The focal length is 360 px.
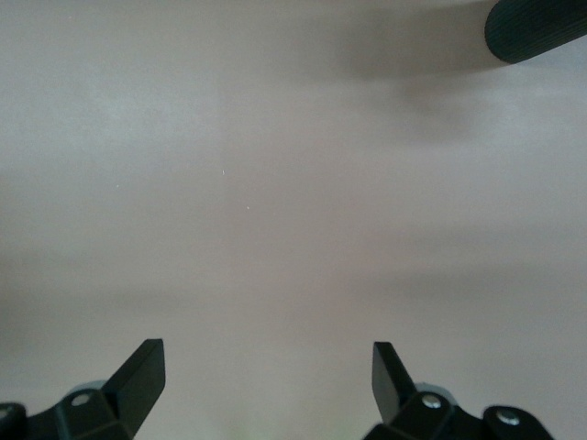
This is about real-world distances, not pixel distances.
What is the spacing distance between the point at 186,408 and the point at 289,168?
1.537ft

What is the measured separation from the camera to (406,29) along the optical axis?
0.520m

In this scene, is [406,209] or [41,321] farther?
[41,321]

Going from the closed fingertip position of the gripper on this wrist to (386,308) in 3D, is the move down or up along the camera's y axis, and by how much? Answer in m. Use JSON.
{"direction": "down", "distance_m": 0.087}

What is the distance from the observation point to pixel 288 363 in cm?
61.8

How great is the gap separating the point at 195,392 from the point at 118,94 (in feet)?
1.699

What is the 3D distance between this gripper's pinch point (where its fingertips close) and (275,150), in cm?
42.6

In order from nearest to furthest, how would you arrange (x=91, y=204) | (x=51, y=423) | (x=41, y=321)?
(x=51, y=423)
(x=91, y=204)
(x=41, y=321)

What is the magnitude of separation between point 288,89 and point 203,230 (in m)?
0.260

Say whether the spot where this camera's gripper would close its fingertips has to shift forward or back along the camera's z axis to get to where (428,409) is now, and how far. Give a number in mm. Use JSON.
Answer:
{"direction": "back", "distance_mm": 63}

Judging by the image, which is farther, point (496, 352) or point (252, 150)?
point (496, 352)

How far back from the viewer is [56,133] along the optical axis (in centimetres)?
55.2

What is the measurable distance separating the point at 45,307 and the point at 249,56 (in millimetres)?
541

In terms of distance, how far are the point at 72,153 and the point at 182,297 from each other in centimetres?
29.0

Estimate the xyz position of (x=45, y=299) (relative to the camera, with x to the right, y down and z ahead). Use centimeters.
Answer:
(-42.9, 13.3, 60.2)

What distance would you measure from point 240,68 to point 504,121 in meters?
0.412

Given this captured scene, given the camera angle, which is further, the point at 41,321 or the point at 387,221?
the point at 41,321

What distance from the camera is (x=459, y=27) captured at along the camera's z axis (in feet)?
1.700

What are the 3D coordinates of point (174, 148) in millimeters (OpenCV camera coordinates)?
(-190, -114, 554)

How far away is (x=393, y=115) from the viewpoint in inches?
21.34

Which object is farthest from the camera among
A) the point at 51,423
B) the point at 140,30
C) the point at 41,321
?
the point at 41,321

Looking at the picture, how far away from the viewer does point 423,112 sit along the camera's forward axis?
1.772 ft

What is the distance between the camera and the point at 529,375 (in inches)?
24.25

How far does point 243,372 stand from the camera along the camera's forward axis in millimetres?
622

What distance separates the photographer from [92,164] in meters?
0.560

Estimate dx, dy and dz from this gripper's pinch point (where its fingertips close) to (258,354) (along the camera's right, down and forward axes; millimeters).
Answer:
(-55, 171, 452)

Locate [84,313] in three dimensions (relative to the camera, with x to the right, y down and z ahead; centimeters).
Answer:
(-36.3, 15.8, 60.6)
